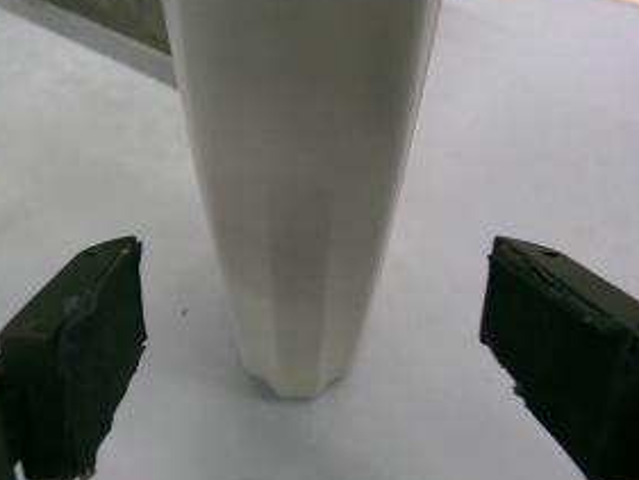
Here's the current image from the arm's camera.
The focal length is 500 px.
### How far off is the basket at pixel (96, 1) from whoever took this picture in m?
0.29m

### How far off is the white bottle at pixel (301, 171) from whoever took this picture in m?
0.10m

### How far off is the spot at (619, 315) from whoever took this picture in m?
0.08m

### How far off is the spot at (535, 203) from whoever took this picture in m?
0.24m

